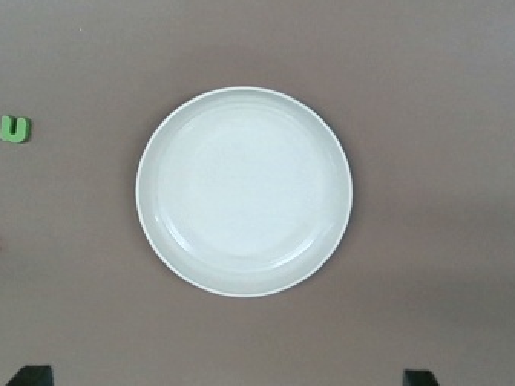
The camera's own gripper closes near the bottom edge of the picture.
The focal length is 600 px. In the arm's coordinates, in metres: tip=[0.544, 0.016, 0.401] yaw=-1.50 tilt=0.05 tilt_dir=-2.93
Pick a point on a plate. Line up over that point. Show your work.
Plate: pixel (242, 181)
Spot straight below the gripper: (253, 162)
Gap right in the image ≈ -0.010 m
Gap up in the image ≈ -0.018 m
Image right, in the arm's axes = (cos(yaw), sin(yaw)) = (cos(-1.50), sin(-1.50)) = (0.071, -0.997)
Image up, in the arm's axes = (-sin(yaw), cos(yaw)) = (0.997, 0.071)
Move = gap right × image right + gap up × image up = -0.010 × (0.071, -0.997) + (-0.018) × (0.997, 0.071) = (-0.019, 0.009) m
New position = tip + move = (0.544, 0.016) + (-0.019, 0.009) = (0.525, 0.025) m
Distance to move = √((-0.019)² + 0.009²) = 0.021 m
Lined up before the move (within 0.02 m)? 0.021 ≥ 0.02, so no
